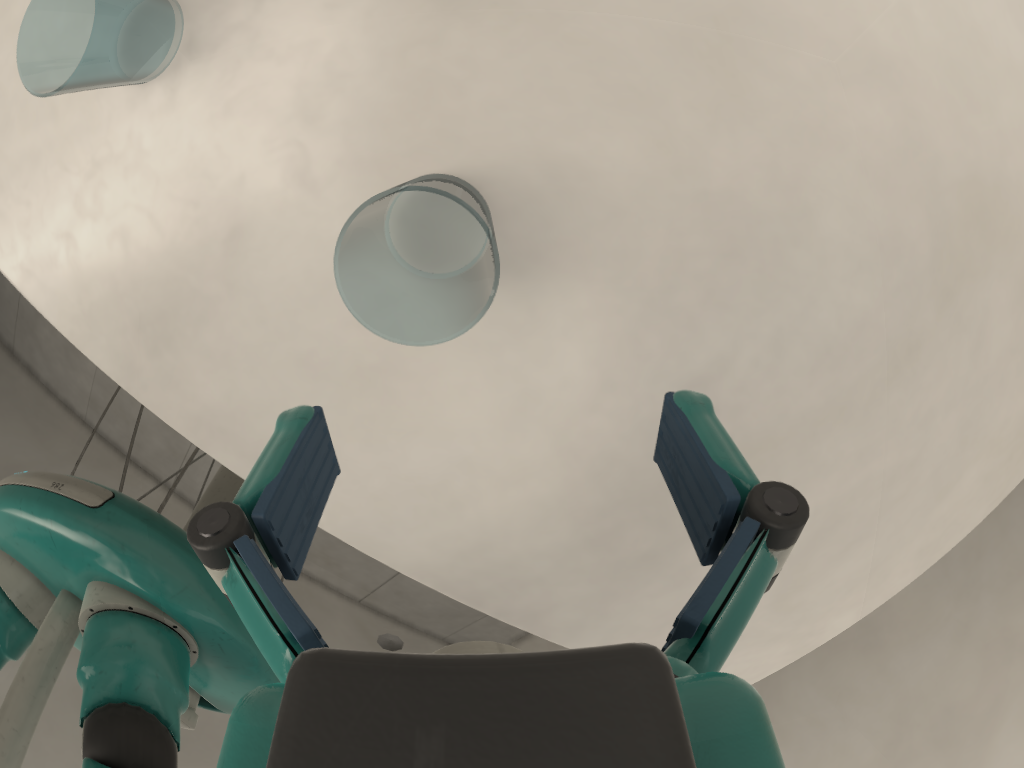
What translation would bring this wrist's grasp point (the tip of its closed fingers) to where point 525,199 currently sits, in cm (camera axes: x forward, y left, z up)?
(14.1, -1.3, 12.7)

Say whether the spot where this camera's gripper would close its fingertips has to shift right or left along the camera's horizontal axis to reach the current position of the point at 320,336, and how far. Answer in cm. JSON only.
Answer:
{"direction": "left", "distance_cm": 13.1}

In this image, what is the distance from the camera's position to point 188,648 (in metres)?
0.401

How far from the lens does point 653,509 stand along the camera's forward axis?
419mm

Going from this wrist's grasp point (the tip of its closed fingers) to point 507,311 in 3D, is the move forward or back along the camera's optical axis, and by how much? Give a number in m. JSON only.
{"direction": "forward", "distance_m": 0.180}

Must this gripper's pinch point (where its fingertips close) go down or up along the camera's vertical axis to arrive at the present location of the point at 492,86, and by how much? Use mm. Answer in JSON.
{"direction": "up", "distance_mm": 187}

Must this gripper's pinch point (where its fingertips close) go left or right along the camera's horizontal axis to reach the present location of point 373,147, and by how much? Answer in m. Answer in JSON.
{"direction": "left", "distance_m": 0.078}

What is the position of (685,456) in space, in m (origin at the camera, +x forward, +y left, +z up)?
(0.116, -0.045, -0.019)

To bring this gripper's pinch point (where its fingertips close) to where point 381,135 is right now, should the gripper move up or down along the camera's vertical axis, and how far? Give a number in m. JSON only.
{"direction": "up", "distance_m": 0.163}

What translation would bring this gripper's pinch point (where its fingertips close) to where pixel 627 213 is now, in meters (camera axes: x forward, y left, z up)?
(0.147, -0.078, 0.122)

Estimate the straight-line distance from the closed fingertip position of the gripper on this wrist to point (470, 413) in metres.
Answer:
0.222

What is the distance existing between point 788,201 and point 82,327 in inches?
22.73

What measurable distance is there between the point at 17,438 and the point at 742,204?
2.048m

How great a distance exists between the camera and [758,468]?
0.400 m

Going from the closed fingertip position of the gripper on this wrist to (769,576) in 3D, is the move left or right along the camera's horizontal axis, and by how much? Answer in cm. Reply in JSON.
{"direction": "right", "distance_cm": 5.9}

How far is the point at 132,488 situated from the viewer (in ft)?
4.375

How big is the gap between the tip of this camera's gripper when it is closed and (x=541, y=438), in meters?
0.238

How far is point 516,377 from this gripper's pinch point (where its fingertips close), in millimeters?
207

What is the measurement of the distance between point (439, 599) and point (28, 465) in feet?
5.493

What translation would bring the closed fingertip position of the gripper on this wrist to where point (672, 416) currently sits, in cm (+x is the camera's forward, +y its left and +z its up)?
(-1.3, -4.8, 0.5)
